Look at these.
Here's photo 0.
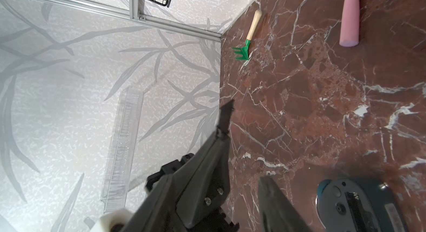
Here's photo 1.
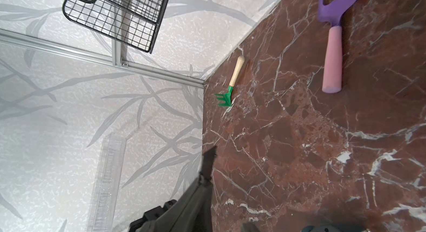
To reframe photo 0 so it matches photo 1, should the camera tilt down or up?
up
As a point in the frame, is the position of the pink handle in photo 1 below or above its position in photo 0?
below
